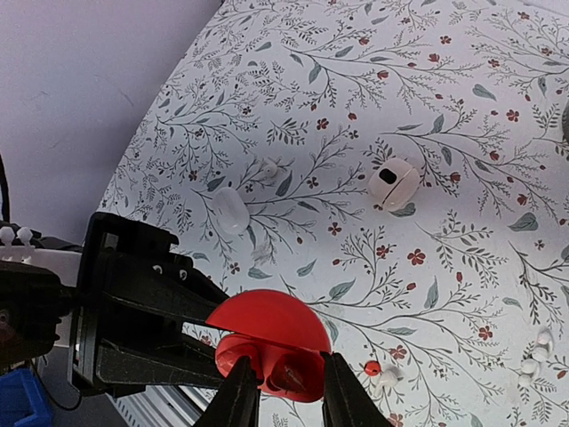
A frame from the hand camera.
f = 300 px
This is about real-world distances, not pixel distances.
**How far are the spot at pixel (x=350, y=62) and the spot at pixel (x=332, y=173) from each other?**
0.170 metres

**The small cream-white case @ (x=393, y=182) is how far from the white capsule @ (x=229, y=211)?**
0.192 metres

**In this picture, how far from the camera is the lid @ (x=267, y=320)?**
0.095 metres

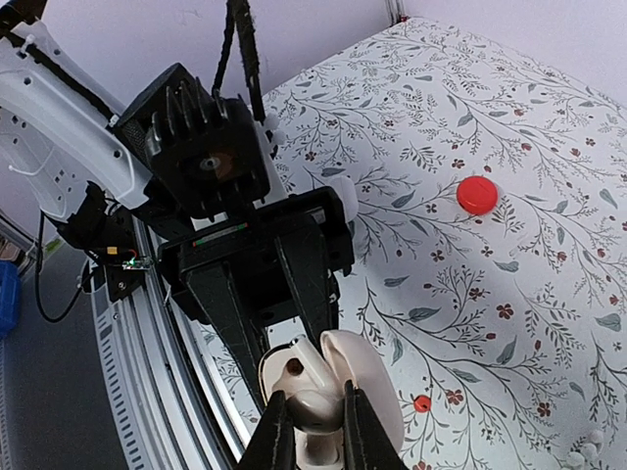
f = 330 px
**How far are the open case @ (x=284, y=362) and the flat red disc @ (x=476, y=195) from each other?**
0.313 metres

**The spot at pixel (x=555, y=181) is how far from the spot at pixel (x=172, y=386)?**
0.524 metres

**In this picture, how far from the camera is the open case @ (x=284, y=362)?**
0.107 metres

